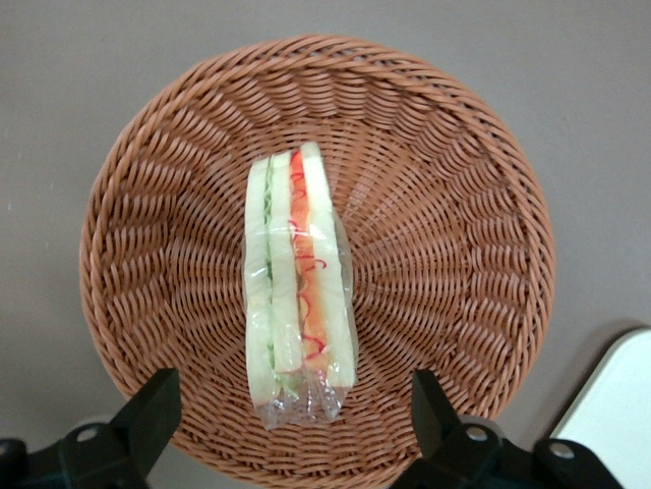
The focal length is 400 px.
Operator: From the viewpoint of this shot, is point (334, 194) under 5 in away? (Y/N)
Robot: N.
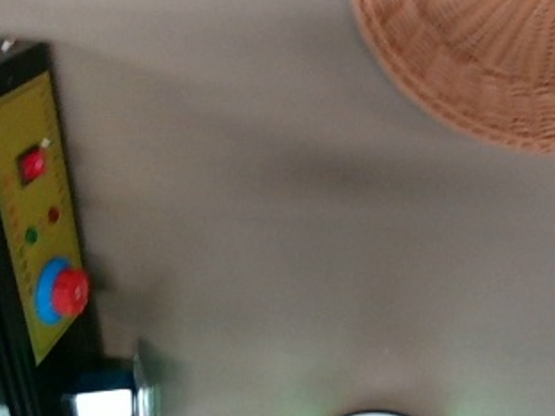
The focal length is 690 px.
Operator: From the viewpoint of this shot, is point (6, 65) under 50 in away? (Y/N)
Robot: Y.
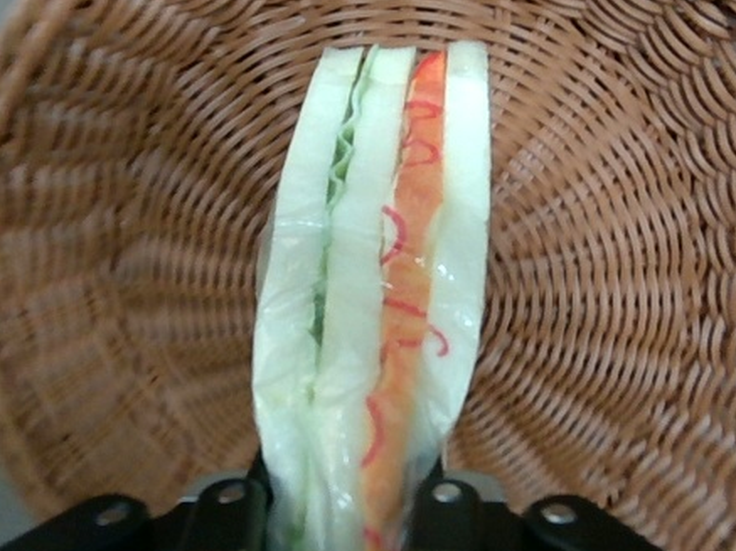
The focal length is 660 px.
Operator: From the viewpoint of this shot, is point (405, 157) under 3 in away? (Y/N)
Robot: N.
